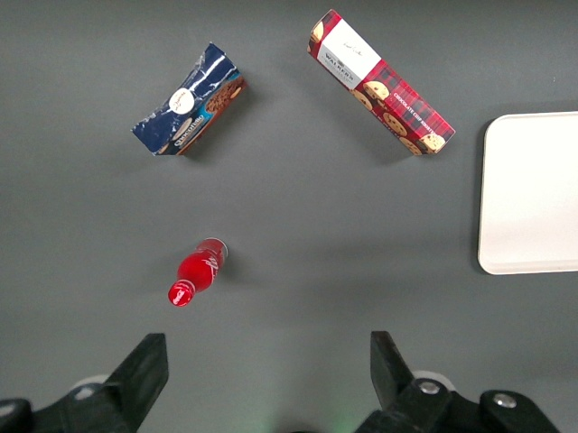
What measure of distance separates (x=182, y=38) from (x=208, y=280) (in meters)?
0.366

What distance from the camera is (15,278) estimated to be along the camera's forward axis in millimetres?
602

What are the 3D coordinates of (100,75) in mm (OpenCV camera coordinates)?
(-294, -225, 537)

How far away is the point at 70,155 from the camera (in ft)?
1.837

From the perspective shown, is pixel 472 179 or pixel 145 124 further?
pixel 472 179

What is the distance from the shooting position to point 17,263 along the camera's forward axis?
597 mm

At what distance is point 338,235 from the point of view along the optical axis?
23.30 inches

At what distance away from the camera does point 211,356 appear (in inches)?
25.11

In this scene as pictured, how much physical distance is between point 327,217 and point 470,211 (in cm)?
23.8

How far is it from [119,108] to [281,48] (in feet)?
0.883

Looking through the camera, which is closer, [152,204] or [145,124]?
[145,124]

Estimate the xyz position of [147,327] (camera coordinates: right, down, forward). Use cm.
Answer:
(-25.7, 18.9, 62.3)

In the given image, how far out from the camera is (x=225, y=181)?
573mm

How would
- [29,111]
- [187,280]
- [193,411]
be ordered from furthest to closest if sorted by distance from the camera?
[193,411]
[29,111]
[187,280]

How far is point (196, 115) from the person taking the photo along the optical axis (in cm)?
46.6

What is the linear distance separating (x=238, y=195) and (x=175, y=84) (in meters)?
0.197

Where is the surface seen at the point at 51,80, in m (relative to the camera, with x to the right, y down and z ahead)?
(-0.369, -0.217, 0.537)

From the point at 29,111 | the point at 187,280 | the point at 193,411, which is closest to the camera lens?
the point at 187,280

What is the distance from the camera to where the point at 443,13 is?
1.699 feet

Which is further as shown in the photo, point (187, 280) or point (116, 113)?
point (116, 113)

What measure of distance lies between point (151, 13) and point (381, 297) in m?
0.584

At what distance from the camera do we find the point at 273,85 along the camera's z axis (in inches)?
21.28

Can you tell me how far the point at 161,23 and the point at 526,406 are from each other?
2.002 feet
